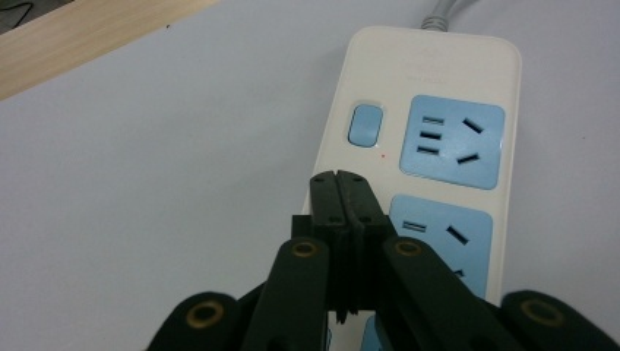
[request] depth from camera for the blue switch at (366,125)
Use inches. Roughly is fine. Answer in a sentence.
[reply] From the lens, the blue switch at (366,125) is about 5 inches away.
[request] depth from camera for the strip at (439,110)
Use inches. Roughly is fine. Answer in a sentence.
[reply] Looking through the camera, the strip at (439,110) is about 5 inches away.
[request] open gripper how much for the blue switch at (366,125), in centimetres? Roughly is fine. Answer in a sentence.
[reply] Side to side, the width of the blue switch at (366,125) is about 1 centimetre.
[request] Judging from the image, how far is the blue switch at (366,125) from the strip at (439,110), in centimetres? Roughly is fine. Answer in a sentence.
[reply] distance from the blue switch at (366,125) to the strip at (439,110) is roughly 3 centimetres
